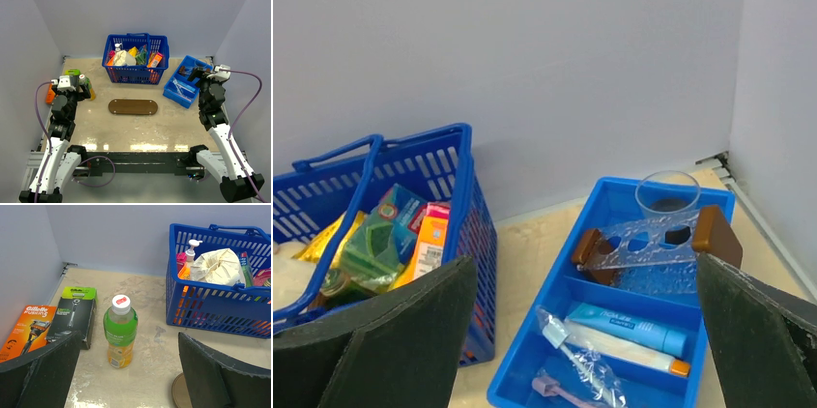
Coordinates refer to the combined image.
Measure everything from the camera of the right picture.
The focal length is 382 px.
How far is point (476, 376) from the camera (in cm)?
48.7
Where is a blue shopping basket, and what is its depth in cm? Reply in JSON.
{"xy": [462, 206], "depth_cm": 40.5}
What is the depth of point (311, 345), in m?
0.06
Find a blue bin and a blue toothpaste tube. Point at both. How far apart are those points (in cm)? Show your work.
Blue bin: at (528, 323), depth ≈ 43.0 cm
Blue toothpaste tube: at (631, 327), depth ≈ 45.7 cm
Offset across the image ≈ 12.0 cm
Depth offset = 45.7 - 43.0 = 2.7 cm
Straight-line distance = sqrt(offset across the image^2 + depth offset^2) = sqrt(12.0^2 + 2.7^2) = 12.3 cm
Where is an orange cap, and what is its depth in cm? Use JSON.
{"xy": [681, 368], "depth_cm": 40.9}
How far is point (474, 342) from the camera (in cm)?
44.6
